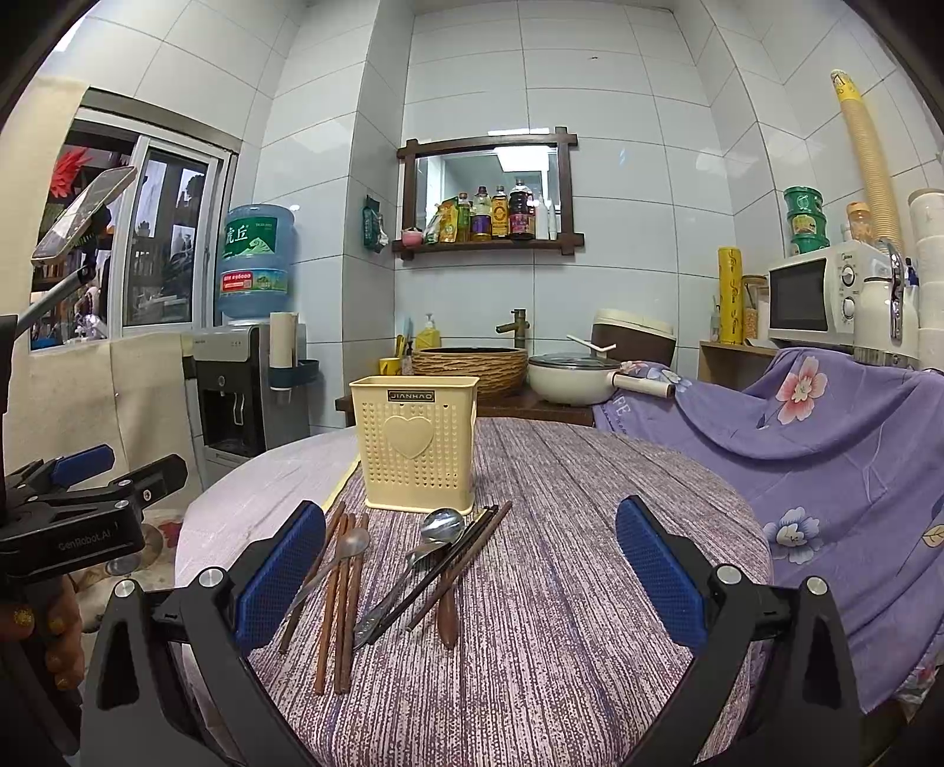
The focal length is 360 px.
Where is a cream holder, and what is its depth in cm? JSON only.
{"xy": [413, 443], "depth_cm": 39.3}
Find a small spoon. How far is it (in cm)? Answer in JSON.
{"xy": [348, 546], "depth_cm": 30.4}
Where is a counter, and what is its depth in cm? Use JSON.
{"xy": [590, 590], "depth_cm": 26.2}
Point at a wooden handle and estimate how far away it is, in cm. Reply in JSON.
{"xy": [447, 614], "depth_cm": 23.1}
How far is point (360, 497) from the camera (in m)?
0.443
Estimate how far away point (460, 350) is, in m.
1.315
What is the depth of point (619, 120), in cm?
111.9
